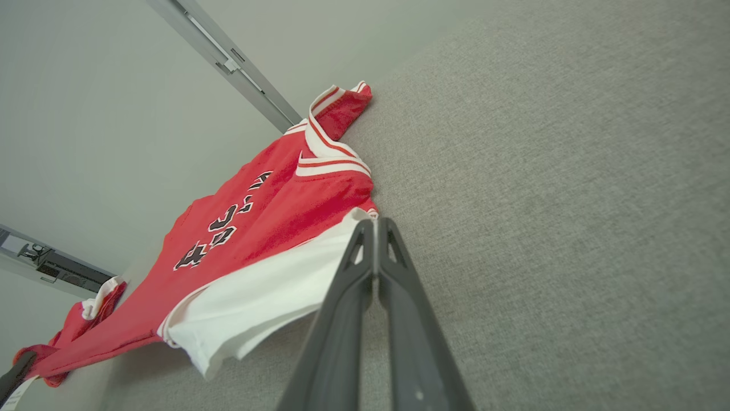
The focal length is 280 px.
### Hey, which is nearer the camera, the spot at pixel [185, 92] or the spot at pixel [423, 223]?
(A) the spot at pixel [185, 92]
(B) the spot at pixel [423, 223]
B

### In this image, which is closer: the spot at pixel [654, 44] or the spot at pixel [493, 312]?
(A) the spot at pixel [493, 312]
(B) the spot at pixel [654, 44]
A

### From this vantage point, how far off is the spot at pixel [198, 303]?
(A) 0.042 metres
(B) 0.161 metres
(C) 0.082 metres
B

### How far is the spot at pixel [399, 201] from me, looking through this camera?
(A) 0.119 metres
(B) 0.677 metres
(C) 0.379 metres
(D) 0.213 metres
D

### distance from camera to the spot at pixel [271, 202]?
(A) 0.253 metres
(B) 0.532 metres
A

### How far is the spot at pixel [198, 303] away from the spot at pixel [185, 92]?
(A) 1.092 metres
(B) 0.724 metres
B

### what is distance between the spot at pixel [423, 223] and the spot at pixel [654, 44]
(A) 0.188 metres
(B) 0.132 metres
A

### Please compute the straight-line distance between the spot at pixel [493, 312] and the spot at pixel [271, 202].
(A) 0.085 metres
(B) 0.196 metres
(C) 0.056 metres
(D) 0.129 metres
B

